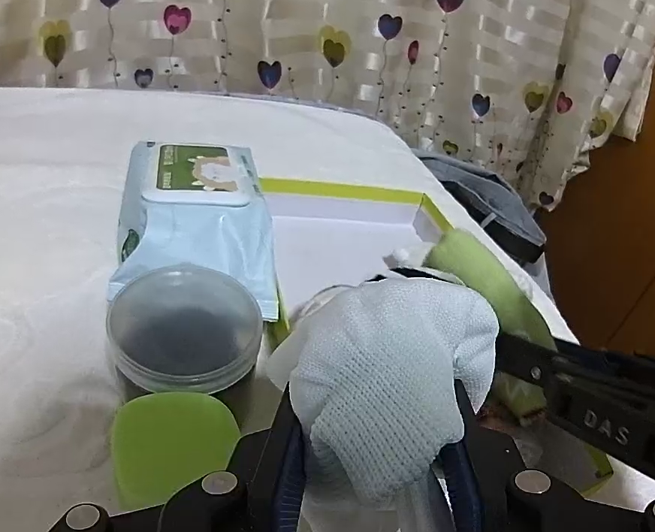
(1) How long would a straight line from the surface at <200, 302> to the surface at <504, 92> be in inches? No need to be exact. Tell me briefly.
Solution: Roughly 35 inches in a straight line.
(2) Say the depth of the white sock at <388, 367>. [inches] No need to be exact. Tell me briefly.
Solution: Its depth is about 4 inches.
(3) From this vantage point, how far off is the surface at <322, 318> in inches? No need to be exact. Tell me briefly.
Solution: 4 inches.
